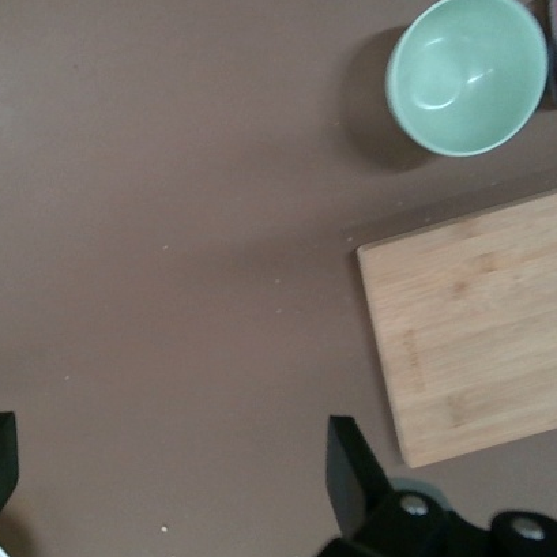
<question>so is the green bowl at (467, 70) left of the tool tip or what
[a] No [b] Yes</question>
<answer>[a] No</answer>
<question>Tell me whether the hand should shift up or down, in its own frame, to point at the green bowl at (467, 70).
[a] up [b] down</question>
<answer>[a] up</answer>
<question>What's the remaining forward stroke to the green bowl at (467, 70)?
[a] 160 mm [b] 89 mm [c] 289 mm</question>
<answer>[c] 289 mm</answer>
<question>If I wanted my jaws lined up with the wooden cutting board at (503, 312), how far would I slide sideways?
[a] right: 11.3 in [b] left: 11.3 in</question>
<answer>[a] right: 11.3 in</answer>
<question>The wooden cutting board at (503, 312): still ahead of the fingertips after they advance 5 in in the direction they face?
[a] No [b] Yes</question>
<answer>[b] Yes</answer>
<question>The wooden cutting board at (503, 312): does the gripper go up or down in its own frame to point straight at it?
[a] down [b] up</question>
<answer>[a] down</answer>
